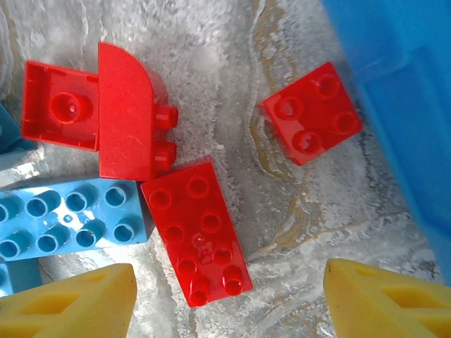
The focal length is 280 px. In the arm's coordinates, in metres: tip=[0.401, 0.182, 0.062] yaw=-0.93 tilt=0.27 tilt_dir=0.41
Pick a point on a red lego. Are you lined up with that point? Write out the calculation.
Red lego: pixel (312, 115)
Where the gripper would land: (225, 239)
Gap right in the image ≈ 0.037 m
Gap up in the image ≈ 0.052 m
Image right, in the arm's axes = (cos(yaw), sin(yaw)) = (cos(-0.93), sin(-0.93)) = (0.598, -0.802)
Image up, in the arm's axes = (-sin(yaw), cos(yaw)) = (0.802, 0.598)
Move = gap right × image right + gap up × image up = 0.037 × (0.598, -0.802) + 0.052 × (0.802, 0.598) = (0.064, 0.001) m
Target = tip + move = (0.401, 0.182) + (0.064, 0.001) = (0.465, 0.183) m
Distance to move = √(0.064² + 0.001²) = 0.064 m
Lined up (within 0.02 m)? 0.064 ≥ 0.02, so no
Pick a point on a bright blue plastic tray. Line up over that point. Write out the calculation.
Bright blue plastic tray: pixel (395, 41)
Where the gripper would land: (225, 239)
Gap right in the image ≈ 0.047 m
Gap up in the image ≈ 0.072 m
Image right, in the arm's axes = (cos(yaw), sin(yaw)) = (cos(-0.93), sin(-0.93)) = (0.598, -0.802)
Image up, in the arm's axes = (-sin(yaw), cos(yaw)) = (0.802, 0.598)
Move = gap right × image right + gap up × image up = 0.047 × (0.598, -0.802) + 0.072 × (0.802, 0.598) = (0.086, 0.005) m
Target = tip + move = (0.401, 0.182) + (0.086, 0.005) = (0.487, 0.187) m
Distance to move = √(0.086² + 0.005²) = 0.086 m
Lined up before moving (within 0.02 m)? 0.086 ≥ 0.02, so no
